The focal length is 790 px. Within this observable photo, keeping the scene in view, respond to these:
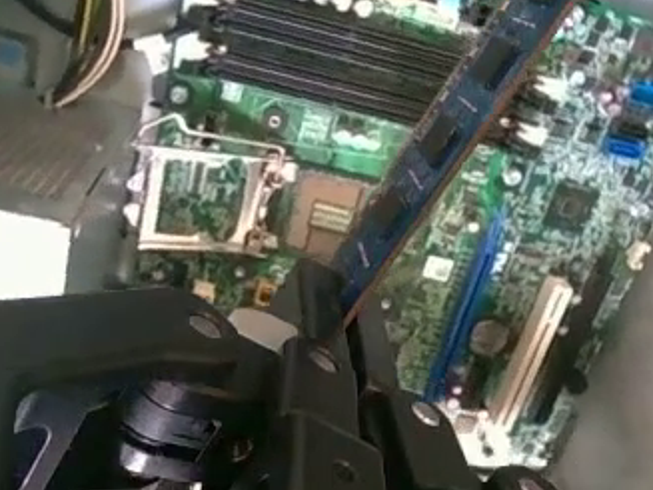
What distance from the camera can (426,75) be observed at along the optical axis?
35.2cm

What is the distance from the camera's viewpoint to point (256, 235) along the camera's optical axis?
14.75 inches

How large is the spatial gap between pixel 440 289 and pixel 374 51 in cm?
12.1

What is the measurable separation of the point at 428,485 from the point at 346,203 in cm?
27.8

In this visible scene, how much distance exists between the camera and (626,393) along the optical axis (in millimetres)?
389

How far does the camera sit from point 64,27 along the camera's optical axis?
0.344 meters

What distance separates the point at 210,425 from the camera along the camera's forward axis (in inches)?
4.18

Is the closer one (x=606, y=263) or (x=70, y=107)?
(x=70, y=107)

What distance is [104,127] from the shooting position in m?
0.324

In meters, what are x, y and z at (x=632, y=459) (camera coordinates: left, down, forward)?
(-0.145, 0.102, 0.370)

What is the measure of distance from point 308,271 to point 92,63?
221 millimetres

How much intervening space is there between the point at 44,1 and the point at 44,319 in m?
0.287

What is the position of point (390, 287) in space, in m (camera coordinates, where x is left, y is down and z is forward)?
(-0.032, 0.022, 0.395)

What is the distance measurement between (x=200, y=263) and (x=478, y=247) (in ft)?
0.440

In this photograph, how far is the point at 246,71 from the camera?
13.62 inches

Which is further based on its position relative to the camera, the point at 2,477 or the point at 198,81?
the point at 198,81

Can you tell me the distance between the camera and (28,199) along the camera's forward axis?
9.22 inches

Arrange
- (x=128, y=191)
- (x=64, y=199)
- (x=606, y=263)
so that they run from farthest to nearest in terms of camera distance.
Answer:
(x=606, y=263), (x=128, y=191), (x=64, y=199)

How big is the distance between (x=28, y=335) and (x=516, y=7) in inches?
4.18

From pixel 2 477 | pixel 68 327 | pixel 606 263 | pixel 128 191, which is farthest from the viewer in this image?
pixel 606 263

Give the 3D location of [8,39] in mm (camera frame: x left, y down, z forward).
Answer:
(137, -88, 348)

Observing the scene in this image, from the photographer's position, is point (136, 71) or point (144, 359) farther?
point (136, 71)

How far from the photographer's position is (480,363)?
0.410m
